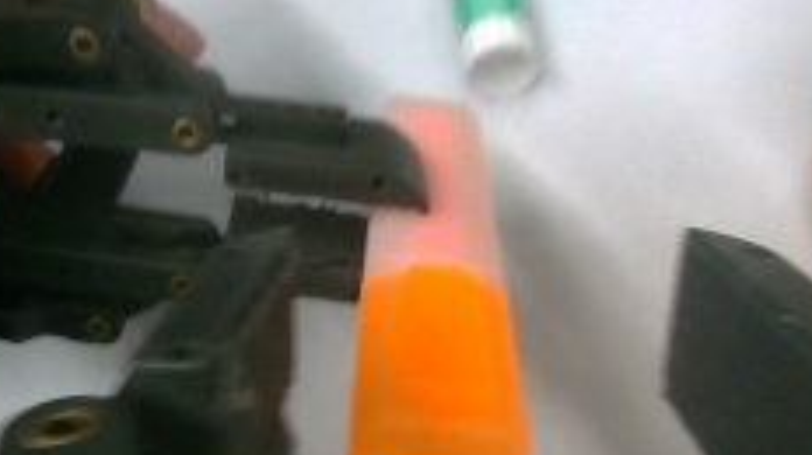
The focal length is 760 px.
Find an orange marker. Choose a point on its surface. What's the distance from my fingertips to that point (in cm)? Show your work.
Where the fingertips would meet: at (468, 292), depth ≈ 11.2 cm
Orange marker: at (439, 442), depth ≈ 11.1 cm
Forward = object depth - fingertip depth = 11.1 - 11.2 = -0.1 cm
Right of the fingertips ≈ -0.4 cm
Down from the fingertips ≈ 2.2 cm
Total distance = √(forward² + right² + down²) = √((-0.1)² + (-0.4)² + 2.2²) = 2.2 cm
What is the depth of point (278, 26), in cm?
31.4
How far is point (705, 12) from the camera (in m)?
0.259
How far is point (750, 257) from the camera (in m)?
0.092
